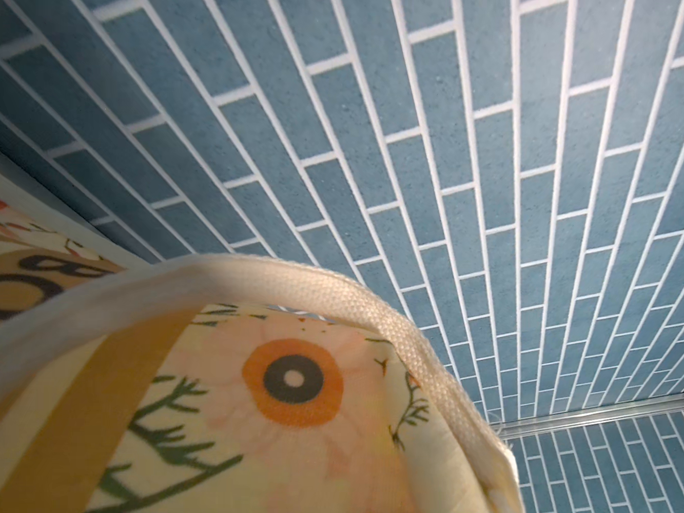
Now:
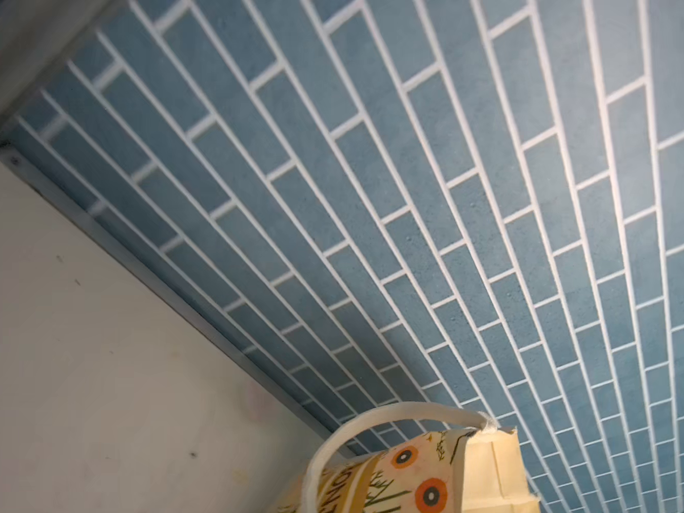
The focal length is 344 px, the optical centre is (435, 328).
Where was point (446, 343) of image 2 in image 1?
[331, 158]
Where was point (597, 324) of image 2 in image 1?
[548, 175]
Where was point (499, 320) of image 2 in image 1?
[415, 133]
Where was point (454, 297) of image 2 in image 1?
[344, 63]
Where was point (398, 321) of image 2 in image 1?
[244, 92]
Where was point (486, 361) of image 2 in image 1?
[391, 204]
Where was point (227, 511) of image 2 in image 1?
out of view
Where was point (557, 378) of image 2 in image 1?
[481, 247]
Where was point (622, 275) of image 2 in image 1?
[602, 94]
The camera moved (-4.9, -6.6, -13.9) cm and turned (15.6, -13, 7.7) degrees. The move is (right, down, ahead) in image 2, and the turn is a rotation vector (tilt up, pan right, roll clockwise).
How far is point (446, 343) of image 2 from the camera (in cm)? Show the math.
Same point in image 1: (331, 158)
Lens distortion: small, but non-square pixels can throw off triangulation
Depth by eye ≈ 49.9 cm
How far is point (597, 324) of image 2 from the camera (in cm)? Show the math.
Same point in image 1: (548, 175)
Lens distortion: small, but non-square pixels can throw off triangulation
Depth by eye ≈ 48.6 cm
